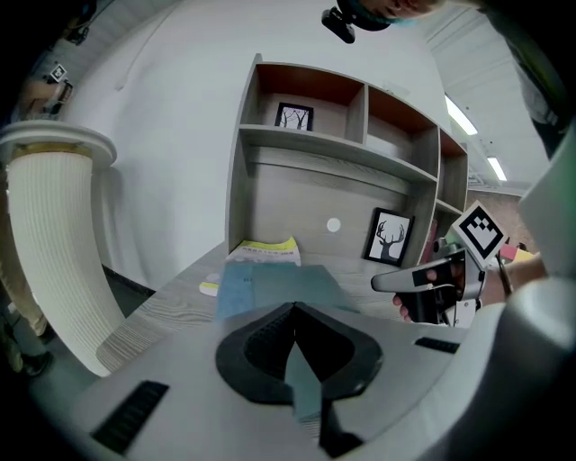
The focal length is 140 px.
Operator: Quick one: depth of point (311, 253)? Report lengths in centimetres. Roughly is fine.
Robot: Roughly 47 centimetres.
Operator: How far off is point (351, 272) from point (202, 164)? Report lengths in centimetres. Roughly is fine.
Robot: I'd say 60 centimetres.
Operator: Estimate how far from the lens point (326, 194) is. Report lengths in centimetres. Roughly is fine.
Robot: It's about 43 centimetres away.
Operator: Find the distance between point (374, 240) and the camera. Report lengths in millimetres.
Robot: That's 461 millimetres.
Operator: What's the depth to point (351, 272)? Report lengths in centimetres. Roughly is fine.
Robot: I'd estimate 37 centimetres.
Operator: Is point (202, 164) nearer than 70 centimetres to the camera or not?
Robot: Yes
